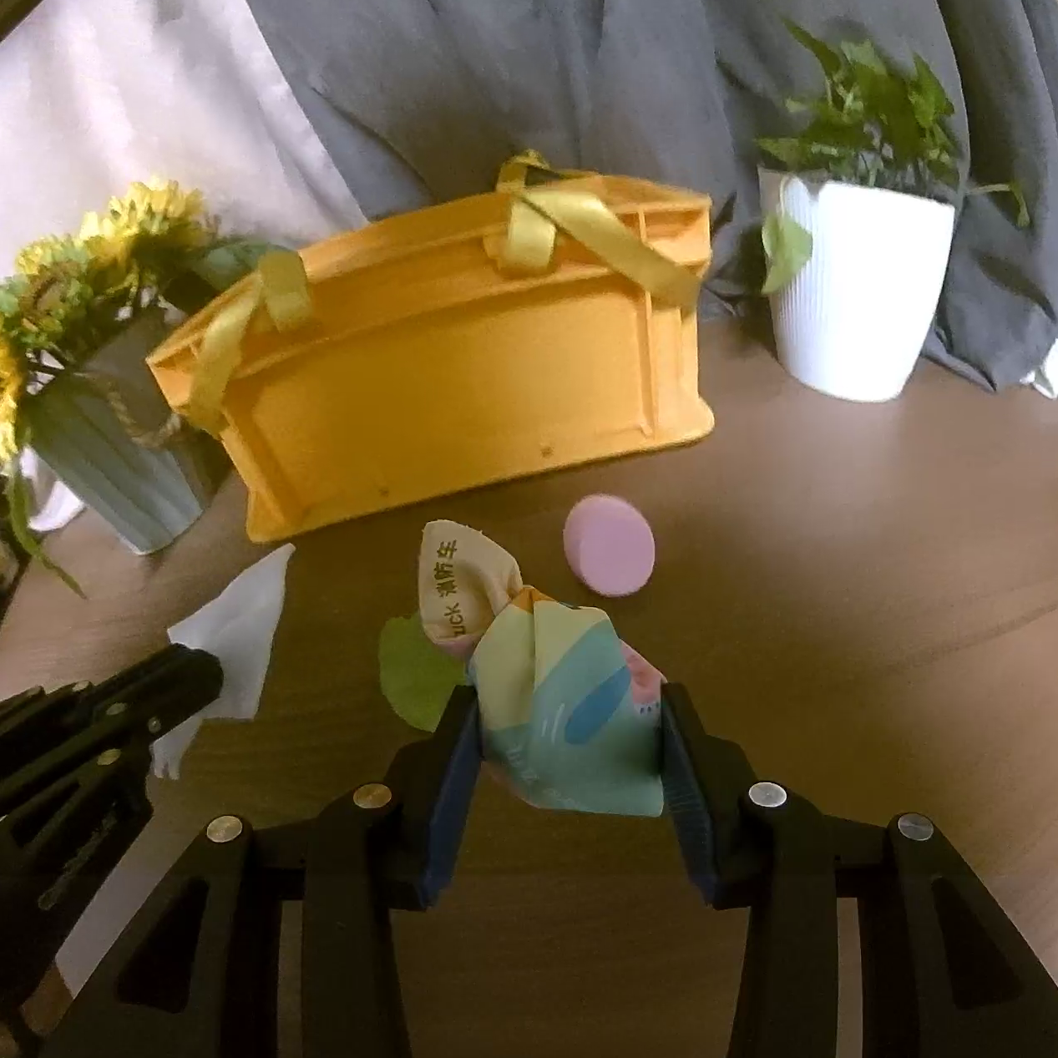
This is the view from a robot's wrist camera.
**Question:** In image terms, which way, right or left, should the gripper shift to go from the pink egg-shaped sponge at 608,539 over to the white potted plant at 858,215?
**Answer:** right

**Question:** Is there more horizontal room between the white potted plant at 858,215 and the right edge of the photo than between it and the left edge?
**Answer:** no

